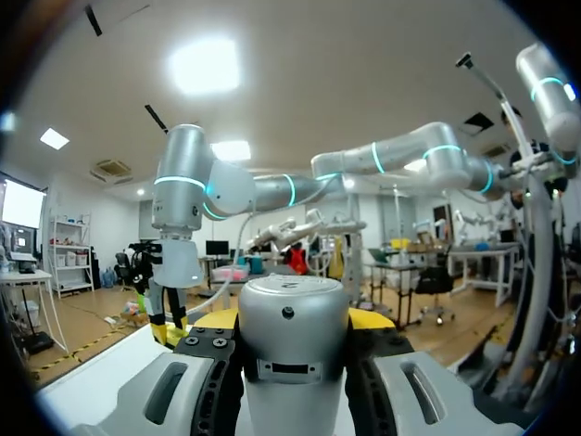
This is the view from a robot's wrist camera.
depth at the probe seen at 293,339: 65 mm
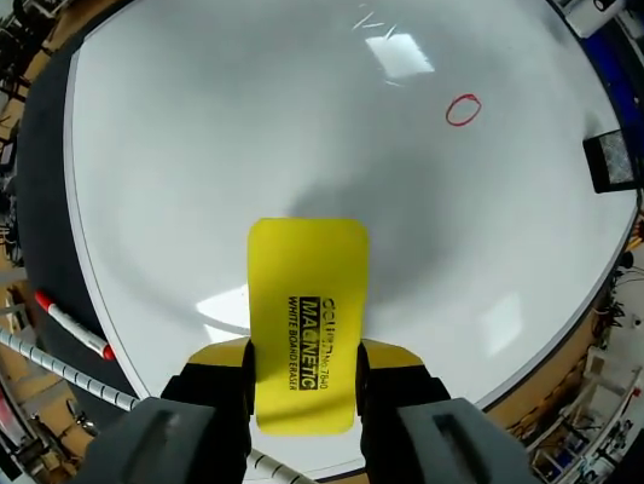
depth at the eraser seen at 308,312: 93 mm
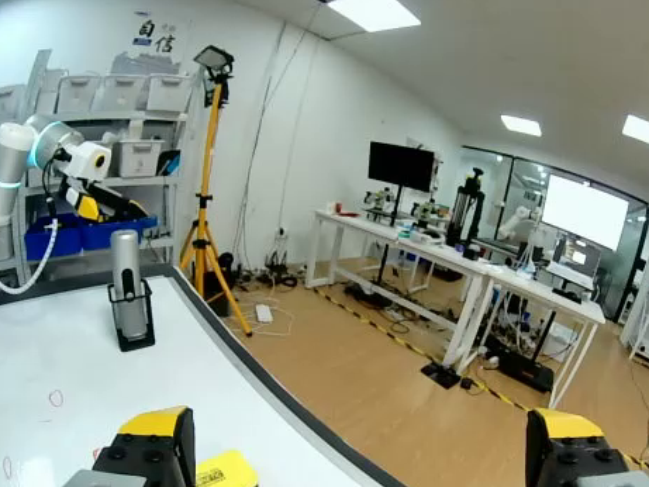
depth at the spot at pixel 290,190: 3060 mm
